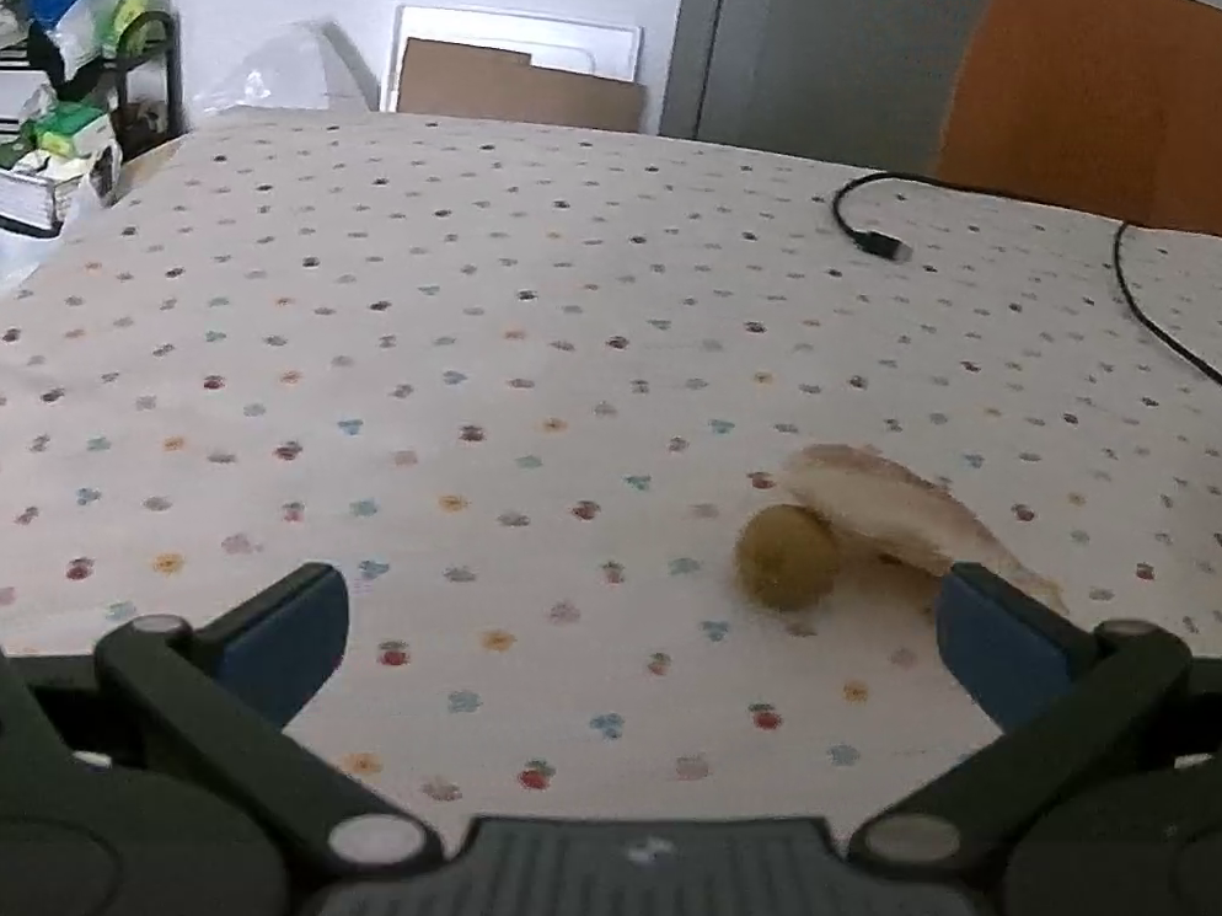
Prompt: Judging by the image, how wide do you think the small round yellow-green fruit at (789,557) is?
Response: 1in

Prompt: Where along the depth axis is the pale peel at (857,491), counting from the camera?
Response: 9in

